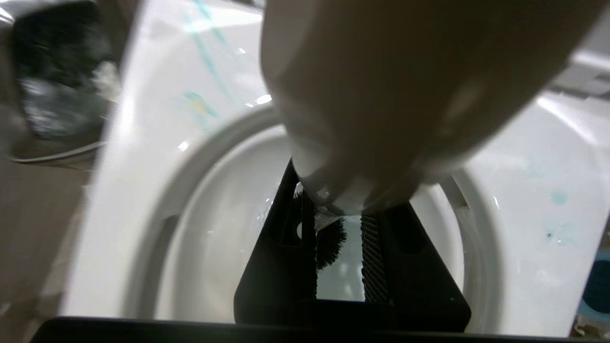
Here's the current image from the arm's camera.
### Estimate the camera's range to the surface at [232, 68]. Reply in plain English.
Roughly 0.251 m.

### Which one's further back, the surface at [137, 252] or the surface at [78, 129]? Reply in plain English.
The surface at [78, 129] is further.

### Not the pixel distance, the real one: how far is the surface at [78, 129] from the surface at [562, 91]? Reply in plain English.
I get 0.548 m.

### Say the depth of the surface at [167, 35]. Reply in plain English.
It's about 0.253 m away.

### Which of the surface at [88, 120] and the surface at [562, 91] is at the greater distance from the camera? Reply in plain English.
The surface at [88, 120], I'd say.

### Tell me the distance from the camera to the surface at [280, 254]. Reply in plain English.
The camera is 0.079 m from the surface at [280, 254].

### How far are the surface at [88, 120] and the surface at [232, 68] from each other? Reply in plain English.
roughly 0.305 m

